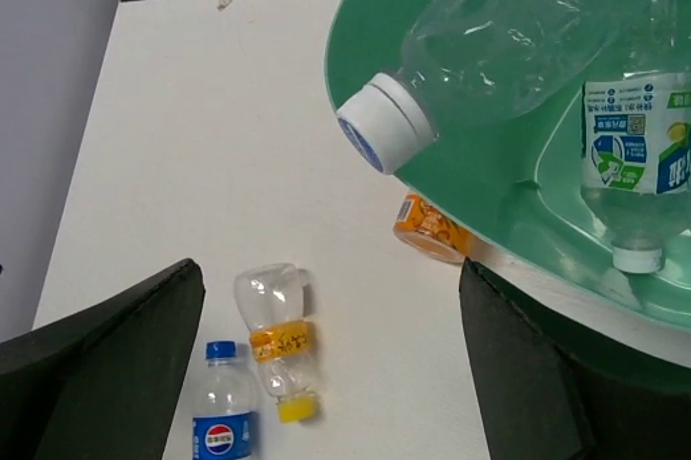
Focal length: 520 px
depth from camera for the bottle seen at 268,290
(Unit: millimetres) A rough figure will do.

Around 508 mm.

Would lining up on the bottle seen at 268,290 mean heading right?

no

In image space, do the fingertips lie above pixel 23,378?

Yes.

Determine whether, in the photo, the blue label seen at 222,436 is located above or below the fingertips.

In the photo, the blue label seen at 222,436 is below the fingertips.

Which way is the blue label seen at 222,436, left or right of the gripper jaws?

Left, that's it.

